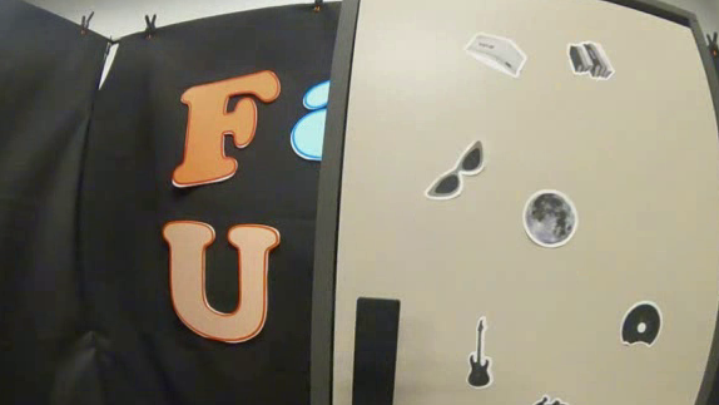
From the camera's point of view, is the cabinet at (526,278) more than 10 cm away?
Yes
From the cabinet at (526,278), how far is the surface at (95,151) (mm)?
~1151 mm
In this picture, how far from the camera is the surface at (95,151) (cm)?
~99.0 cm
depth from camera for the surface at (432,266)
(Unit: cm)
~29.1 cm
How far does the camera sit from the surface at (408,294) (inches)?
~11.4 in
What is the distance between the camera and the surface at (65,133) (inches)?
~37.3 in
